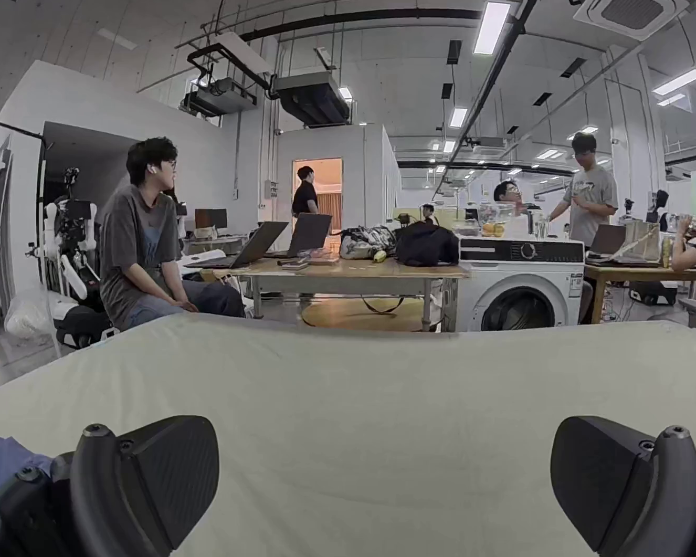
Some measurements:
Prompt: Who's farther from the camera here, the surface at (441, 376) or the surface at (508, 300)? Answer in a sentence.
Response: The surface at (508, 300), it's more distant.

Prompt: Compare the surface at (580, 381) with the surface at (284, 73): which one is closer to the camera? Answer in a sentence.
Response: The surface at (580, 381) is nearer the lens.

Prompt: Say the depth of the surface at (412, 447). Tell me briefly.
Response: Somewhere near 37.4 centimeters.

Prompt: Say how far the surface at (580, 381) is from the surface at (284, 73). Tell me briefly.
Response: Approximately 703.9 centimeters.

